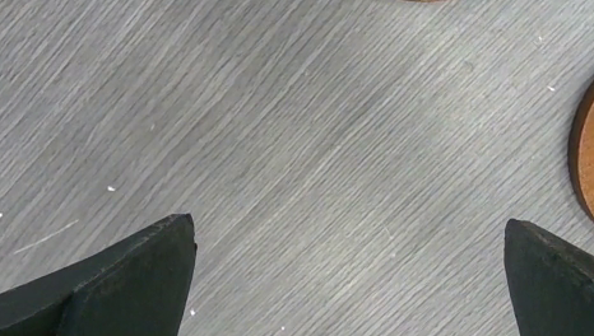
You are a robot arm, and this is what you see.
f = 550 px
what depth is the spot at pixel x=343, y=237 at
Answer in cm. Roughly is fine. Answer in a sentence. The spot at pixel x=343, y=237 is at a depth of 27 centimeters.
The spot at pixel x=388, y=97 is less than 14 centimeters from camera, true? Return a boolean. False
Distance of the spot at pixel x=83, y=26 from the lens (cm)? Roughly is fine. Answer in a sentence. From where the picture was taken, the spot at pixel x=83, y=26 is about 25 centimeters away.
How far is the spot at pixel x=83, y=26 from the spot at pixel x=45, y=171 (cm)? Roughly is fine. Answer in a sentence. The actual distance between the spot at pixel x=83, y=26 and the spot at pixel x=45, y=171 is close to 7 centimeters.
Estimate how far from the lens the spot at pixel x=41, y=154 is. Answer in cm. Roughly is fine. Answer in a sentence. In camera coordinates, the spot at pixel x=41, y=154 has a depth of 27 centimeters.
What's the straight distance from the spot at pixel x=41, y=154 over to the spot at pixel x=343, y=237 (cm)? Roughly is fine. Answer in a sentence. As the crow flies, the spot at pixel x=41, y=154 to the spot at pixel x=343, y=237 is 15 centimeters.
